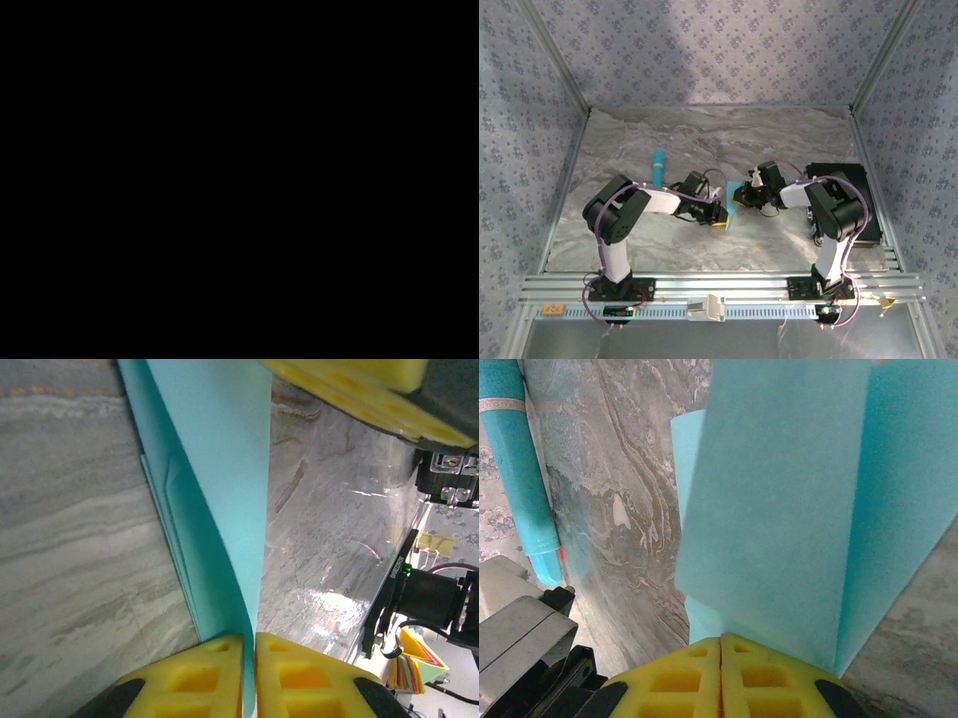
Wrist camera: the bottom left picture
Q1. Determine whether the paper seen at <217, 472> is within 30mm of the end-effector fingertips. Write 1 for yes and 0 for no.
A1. 0

